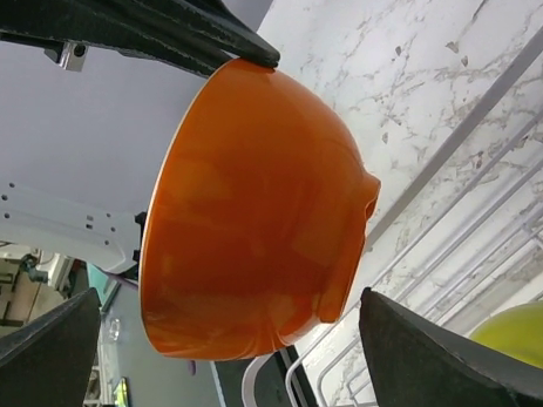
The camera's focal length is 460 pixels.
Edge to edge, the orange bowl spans 65mm.
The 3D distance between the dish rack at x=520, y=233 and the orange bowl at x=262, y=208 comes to 261mm.
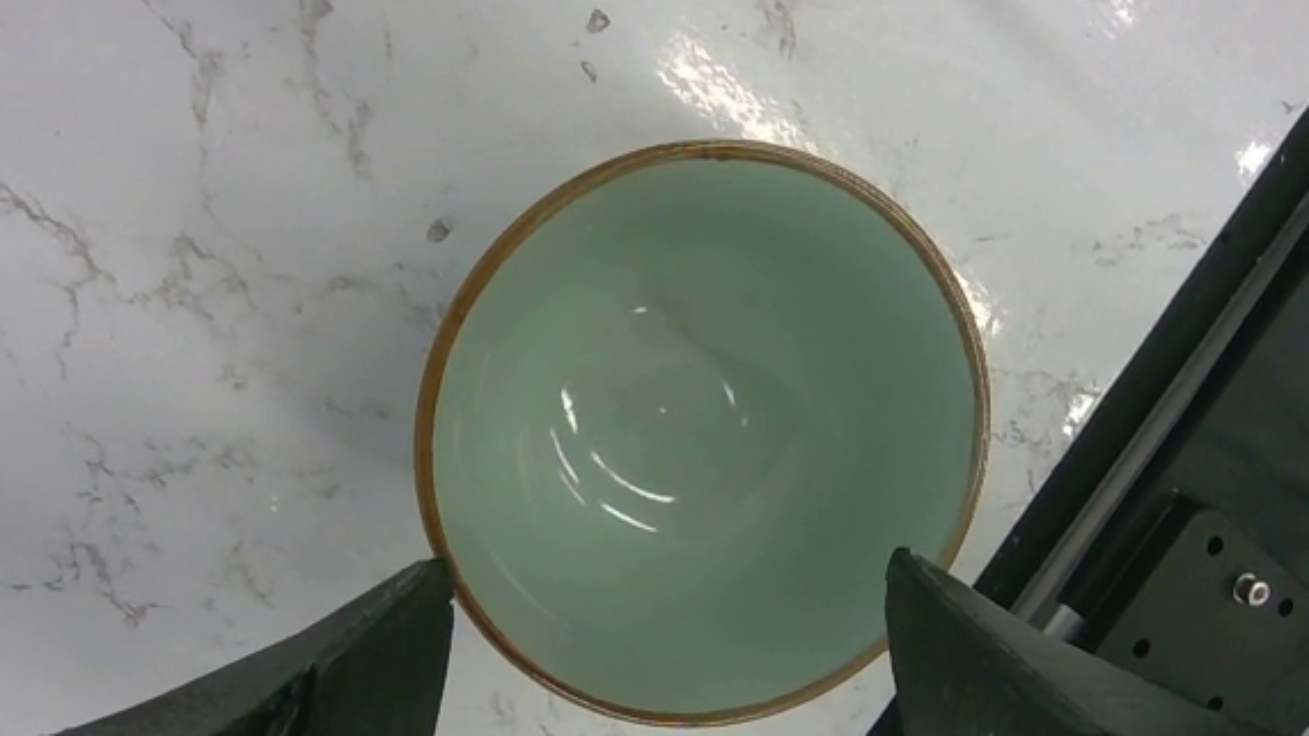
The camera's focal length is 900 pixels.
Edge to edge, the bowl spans 118mm.
